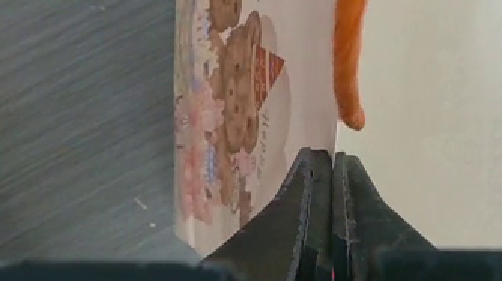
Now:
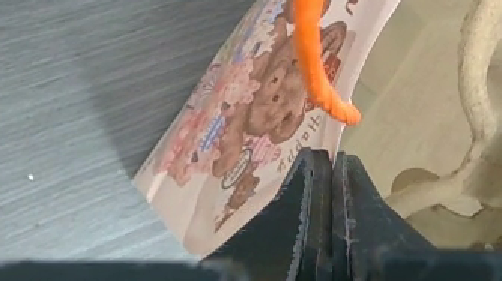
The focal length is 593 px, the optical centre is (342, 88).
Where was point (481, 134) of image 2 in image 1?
moved
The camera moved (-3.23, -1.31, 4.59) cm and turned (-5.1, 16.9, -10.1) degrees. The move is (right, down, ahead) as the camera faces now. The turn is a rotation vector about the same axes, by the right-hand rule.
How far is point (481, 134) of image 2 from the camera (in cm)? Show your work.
Match in image 1: it moved, so can't triangulate
Depth: about 17.9 cm
